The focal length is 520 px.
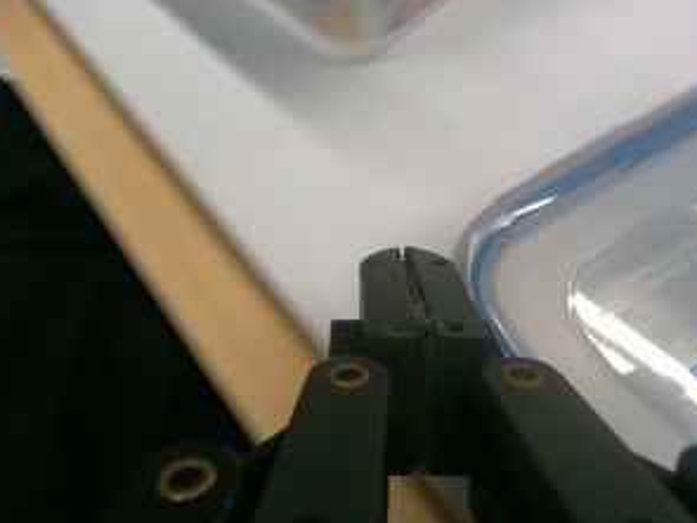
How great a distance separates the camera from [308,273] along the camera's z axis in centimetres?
16.4

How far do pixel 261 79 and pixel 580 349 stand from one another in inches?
5.70

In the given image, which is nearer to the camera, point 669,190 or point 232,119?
point 669,190

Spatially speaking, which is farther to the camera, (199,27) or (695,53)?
(199,27)

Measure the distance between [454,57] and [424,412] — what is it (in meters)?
0.145

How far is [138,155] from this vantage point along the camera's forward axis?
0.630ft

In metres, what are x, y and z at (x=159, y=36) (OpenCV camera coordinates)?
(-0.077, -0.092, 0.211)

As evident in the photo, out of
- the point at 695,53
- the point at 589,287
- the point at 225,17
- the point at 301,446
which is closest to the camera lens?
the point at 301,446

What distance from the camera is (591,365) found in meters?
0.130

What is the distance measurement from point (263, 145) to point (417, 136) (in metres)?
0.054

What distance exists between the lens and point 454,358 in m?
0.077

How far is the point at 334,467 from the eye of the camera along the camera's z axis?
0.055 metres

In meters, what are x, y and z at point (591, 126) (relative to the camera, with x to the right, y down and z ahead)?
(0.079, -0.044, 0.165)

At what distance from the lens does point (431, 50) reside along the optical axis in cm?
18.6

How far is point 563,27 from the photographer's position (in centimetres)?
18.0

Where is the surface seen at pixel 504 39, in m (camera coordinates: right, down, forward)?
(0.056, -0.080, 0.183)

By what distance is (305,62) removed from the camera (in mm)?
194

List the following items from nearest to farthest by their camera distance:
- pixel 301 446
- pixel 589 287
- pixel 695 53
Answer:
pixel 301 446
pixel 589 287
pixel 695 53

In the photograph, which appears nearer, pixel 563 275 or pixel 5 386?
pixel 563 275

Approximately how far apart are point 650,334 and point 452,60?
0.370 feet

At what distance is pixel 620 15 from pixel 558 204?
7.8cm

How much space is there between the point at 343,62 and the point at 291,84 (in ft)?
0.068

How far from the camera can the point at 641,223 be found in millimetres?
152
